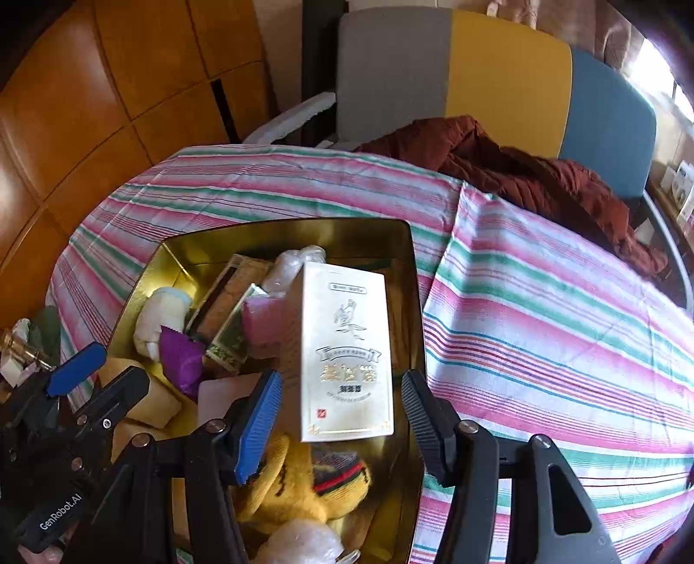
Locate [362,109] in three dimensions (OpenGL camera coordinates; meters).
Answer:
(0.073, 0.649, -0.723)

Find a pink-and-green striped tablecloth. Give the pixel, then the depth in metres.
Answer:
(542, 312), 0.212 metres

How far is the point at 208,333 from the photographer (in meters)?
0.22

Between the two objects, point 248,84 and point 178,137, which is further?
point 248,84

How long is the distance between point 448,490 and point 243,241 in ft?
0.96

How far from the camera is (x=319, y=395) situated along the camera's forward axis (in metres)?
0.12

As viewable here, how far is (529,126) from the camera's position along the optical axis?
49.7 centimetres

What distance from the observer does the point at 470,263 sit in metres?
0.26

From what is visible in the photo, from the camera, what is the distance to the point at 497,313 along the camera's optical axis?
0.713ft

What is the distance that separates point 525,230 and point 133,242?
2.004ft

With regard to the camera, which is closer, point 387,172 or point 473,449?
point 473,449

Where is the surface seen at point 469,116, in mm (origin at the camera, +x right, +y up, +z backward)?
(250, 363, -379)

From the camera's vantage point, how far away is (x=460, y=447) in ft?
0.23

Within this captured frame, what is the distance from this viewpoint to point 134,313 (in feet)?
0.72

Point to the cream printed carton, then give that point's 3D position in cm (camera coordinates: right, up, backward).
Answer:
(345, 351), at (0.2, -2.5, -13.5)

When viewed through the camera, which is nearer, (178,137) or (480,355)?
(480,355)

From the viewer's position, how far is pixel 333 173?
362mm

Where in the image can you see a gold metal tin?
(408, 277)

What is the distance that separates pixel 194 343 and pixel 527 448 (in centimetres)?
21.8

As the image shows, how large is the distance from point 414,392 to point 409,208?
10.14 inches
